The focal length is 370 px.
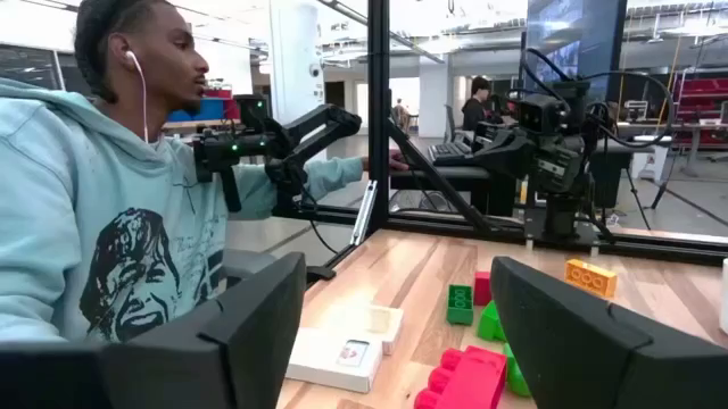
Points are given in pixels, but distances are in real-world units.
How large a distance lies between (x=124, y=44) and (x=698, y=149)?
5.799 meters

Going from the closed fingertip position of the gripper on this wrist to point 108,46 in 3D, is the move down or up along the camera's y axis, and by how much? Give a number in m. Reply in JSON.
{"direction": "up", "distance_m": 0.257}

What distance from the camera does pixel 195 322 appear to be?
0.212 feet

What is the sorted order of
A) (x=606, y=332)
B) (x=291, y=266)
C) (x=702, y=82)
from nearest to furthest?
(x=606, y=332) < (x=291, y=266) < (x=702, y=82)

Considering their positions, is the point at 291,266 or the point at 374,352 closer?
the point at 291,266

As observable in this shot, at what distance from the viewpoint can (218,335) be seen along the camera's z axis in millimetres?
60

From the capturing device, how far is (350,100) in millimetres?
4688

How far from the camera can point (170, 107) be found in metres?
0.618

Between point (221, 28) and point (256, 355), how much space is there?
541.0 centimetres

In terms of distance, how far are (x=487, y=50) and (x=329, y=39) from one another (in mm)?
1985

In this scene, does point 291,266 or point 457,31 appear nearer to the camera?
point 291,266

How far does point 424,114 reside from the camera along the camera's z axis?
195.83 inches

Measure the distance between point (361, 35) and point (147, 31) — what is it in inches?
171.17

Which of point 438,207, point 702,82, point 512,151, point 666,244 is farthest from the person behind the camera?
point 702,82

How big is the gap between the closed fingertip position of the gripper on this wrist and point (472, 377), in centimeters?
26.5

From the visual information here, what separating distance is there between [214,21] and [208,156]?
4.808 metres

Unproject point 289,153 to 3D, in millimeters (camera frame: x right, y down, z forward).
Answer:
(-173, -120, 857)

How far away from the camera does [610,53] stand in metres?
0.830

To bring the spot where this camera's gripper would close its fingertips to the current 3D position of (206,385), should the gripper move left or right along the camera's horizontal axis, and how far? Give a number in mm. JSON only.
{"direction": "left", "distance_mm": 34}

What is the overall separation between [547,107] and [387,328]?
374 millimetres

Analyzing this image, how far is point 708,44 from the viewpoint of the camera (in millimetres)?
4025

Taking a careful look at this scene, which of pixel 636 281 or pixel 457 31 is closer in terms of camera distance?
pixel 636 281

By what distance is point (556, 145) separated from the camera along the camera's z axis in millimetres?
514

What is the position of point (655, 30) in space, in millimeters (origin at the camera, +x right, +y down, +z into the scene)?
(3293, -1989, 4148)

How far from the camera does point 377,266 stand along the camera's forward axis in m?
0.630

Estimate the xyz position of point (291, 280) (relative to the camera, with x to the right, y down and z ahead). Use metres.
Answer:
(-0.018, 0.018, 0.091)

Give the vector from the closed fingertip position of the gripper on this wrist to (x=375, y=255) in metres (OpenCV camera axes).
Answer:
(0.011, 0.071, 0.566)
